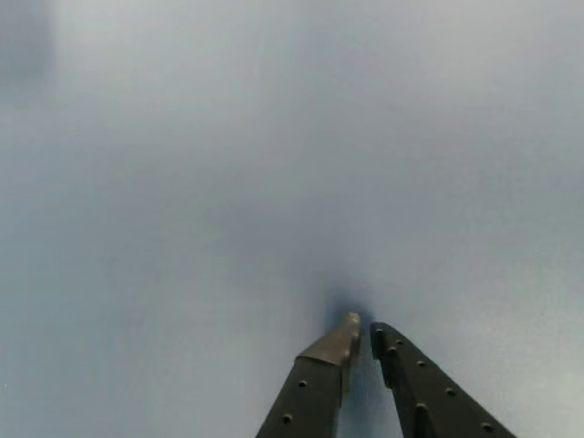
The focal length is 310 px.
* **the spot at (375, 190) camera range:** 12.5 centimetres.
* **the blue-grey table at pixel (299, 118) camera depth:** 13.2 centimetres.
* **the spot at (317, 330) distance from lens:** 12.2 centimetres.
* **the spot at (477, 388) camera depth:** 11.2 centimetres.
